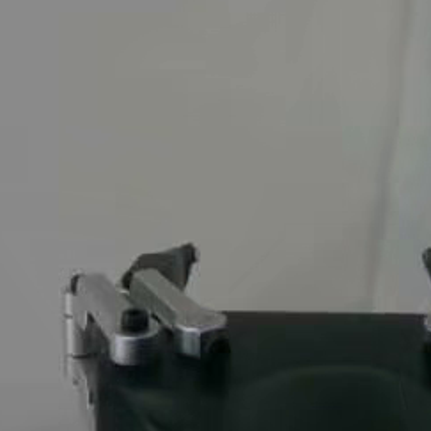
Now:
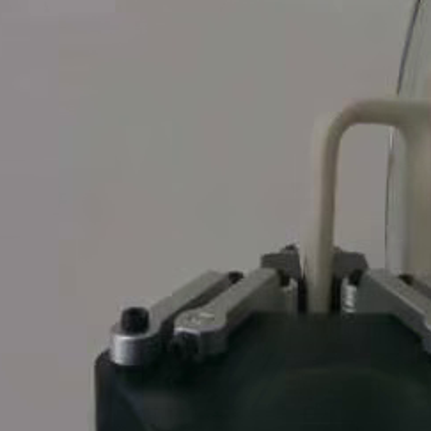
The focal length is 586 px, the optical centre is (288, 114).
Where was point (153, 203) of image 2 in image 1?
[29, 238]
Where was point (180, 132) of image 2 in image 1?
[59, 176]
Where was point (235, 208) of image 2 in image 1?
[101, 247]
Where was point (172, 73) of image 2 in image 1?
[57, 125]
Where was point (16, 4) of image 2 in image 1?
out of view
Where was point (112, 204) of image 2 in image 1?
out of view
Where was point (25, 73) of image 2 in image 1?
out of view
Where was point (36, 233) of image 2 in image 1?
out of view
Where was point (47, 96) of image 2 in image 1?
out of view
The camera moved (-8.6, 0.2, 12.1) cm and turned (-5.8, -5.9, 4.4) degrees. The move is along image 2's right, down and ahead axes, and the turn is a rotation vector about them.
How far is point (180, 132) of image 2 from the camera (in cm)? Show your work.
In image 1: (59, 176)
Lens distortion: small
Corrected for the turn = (59, 176) rotated by (5.8, 5.9, -4.4) degrees = (130, 130)
Shift in x = 130 - 180 = -50 px
Pixels from centre = 130 - 288 = -158 px
Depth = (focal length * move right - pixels from centre * move ahead) / shift = (586 * (-8.6) - (-158) * 12.1) / (-50) = (-5039.6 - (-1911.8)) / (-50) = -3127.8 / (-50) = 62.6 cm
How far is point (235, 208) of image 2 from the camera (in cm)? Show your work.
In image 1: (101, 247)
Lens distortion: small
Corrected for the turn = (101, 247) rotated by (5.8, 5.9, -4.4) degrees = (176, 194)
Shift in x = 176 - 235 = -59 px
Pixels from centre = 176 - 288 = -112 px
Depth = (focal length * move right - pixels from centre * move ahead) / shift = (586 * (-8.6) - (-112) * 12.1) / (-59) = (-5039.6 - (-1355.2)) / (-59) = -3684.4 / (-59) = 62.4 cm
